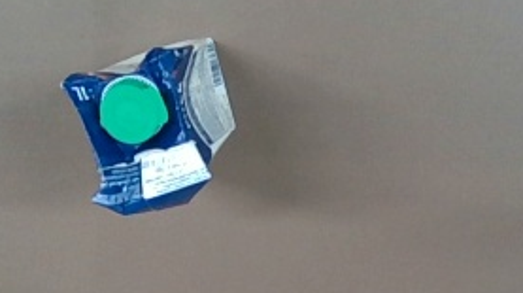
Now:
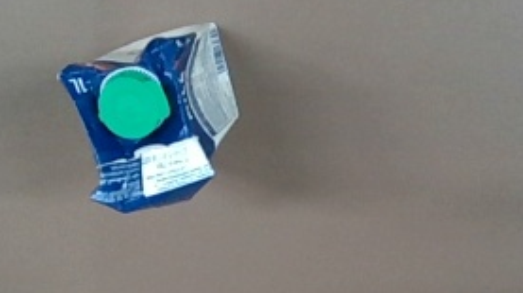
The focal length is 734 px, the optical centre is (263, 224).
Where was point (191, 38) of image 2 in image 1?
[188, 50]
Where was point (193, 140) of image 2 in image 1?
[190, 145]
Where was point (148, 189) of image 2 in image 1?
[147, 192]
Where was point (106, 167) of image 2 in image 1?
[107, 171]
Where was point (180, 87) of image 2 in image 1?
[178, 96]
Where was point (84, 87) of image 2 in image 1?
[86, 95]
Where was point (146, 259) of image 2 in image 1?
[145, 268]
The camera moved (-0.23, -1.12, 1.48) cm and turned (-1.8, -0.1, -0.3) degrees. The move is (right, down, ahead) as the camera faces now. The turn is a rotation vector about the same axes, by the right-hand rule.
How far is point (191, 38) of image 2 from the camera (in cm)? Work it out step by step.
Match in image 1: (188, 50)
Lens distortion: small
Corrected for the turn = (188, 50) rotated by (1.8, 0.1, 0.3) degrees = (190, 25)
Shift in y = 25 − 38 = -13 px
Pixels from centre = 25 − 224 = -199 px
Depth = (focal length × move down − pixels from centre × move ahead) ÷ shift = (734 × (-1.12) − (-199) × 1.48) ÷ (-13) = (-822.08 − (-294.52)) ÷ (-13) = -527.56 ÷ (-13) = 40.6 cm
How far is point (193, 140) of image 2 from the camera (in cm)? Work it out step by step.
Match in image 1: (190, 145)
Lens distortion: small
Corrected for the turn = (190, 145) rotated by (1.8, 0.1, 0.3) degrees = (191, 121)
Shift in y = 121 − 140 = -19 px
Pixels from centre = 121 − 224 = -103 px
Depth = (focal length × move down − pixels from centre × move ahead) ÷ shift = (734 × (-1.12) − (-103) × 1.48) ÷ (-19) = (-822.08 − (-152.44)) ÷ (-19) = -669.64 ÷ (-19) = 35.2 cm
